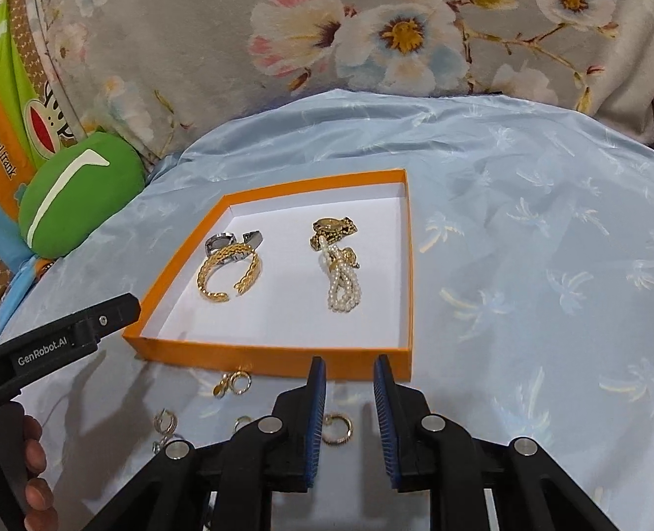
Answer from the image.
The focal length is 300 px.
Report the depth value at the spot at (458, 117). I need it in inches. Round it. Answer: 15 in.
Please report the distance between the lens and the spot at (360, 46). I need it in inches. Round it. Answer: 16 in.
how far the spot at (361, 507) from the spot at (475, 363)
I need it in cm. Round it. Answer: 10 cm.
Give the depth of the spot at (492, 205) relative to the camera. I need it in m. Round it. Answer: 0.25 m.
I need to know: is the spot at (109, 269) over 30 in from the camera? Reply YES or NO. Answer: NO.
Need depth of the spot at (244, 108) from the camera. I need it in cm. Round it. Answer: 53 cm.
